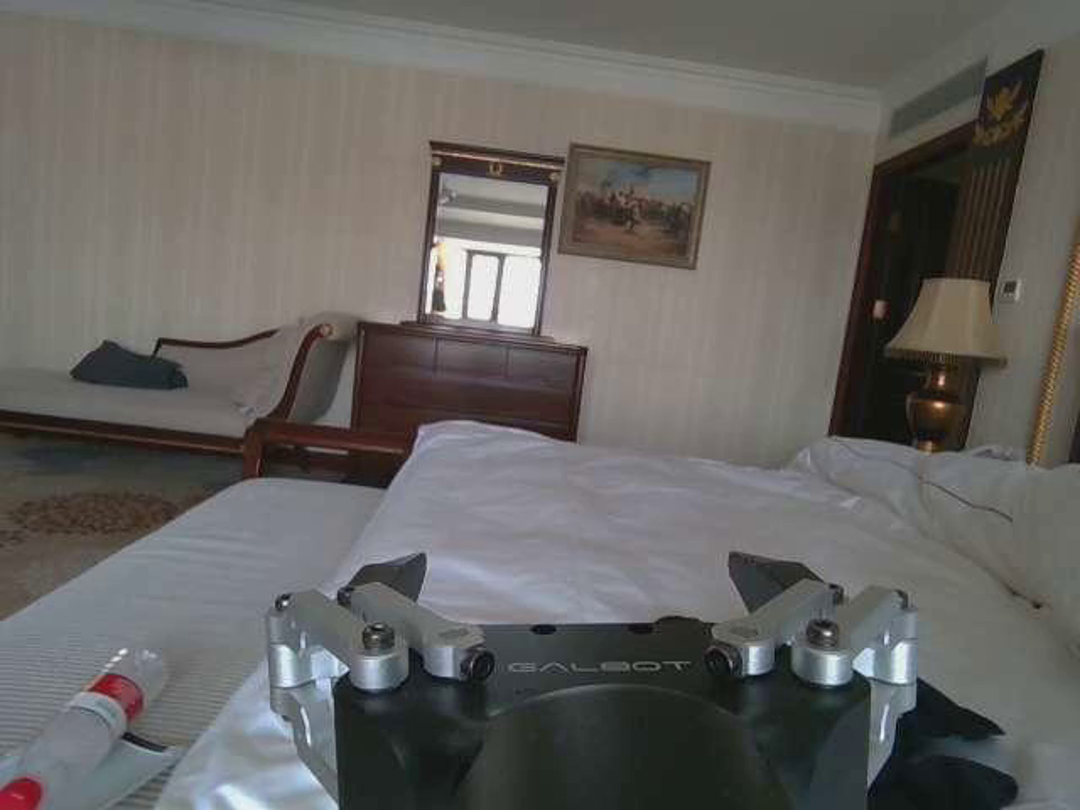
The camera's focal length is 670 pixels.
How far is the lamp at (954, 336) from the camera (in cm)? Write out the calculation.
True span ≈ 57.6 cm
Edge pixels: (908, 417), (986, 282)
Apparent span = √((986 - 908)² + (417 - 282)²) = 156 px
Depth = focal length · true span / apparent span = 670 · 57.6 / 156 = 247.4 cm
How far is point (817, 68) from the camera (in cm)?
350.2
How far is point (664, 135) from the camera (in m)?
3.676
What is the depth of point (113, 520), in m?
2.532
